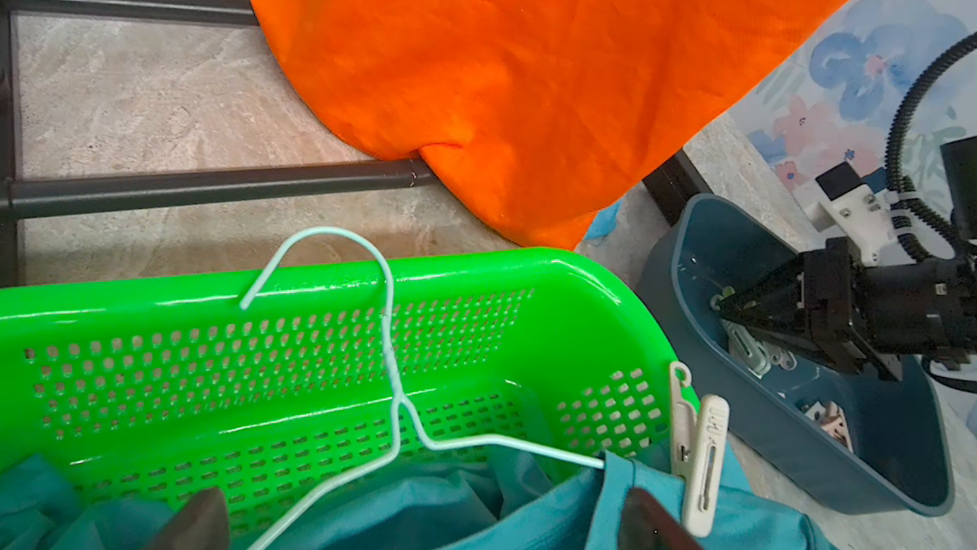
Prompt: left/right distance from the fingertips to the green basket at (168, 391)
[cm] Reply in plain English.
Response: Close to 11.6 cm left.

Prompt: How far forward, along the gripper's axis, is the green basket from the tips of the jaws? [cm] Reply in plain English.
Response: Around 12.2 cm forward.

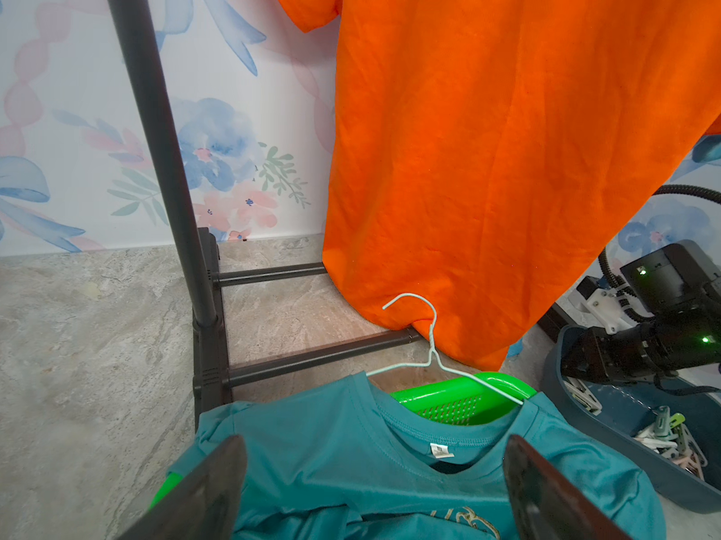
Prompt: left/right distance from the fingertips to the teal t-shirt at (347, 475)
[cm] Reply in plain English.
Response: Close to 2.2 cm left.

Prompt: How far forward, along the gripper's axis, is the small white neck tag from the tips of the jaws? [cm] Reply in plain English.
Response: Around 13.1 cm forward.

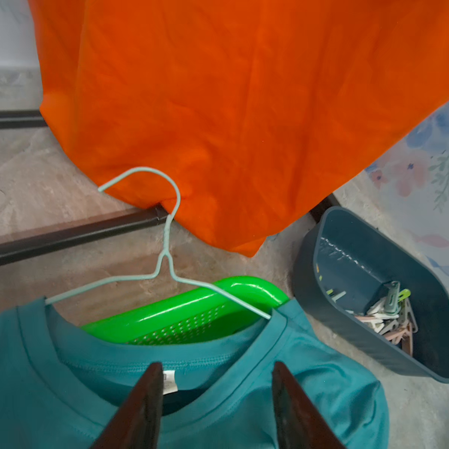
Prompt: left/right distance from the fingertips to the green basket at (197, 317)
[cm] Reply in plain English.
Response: Close to 1.8 cm left.

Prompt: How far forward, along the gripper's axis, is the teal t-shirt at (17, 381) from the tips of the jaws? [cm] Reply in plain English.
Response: Around 2.8 cm forward.

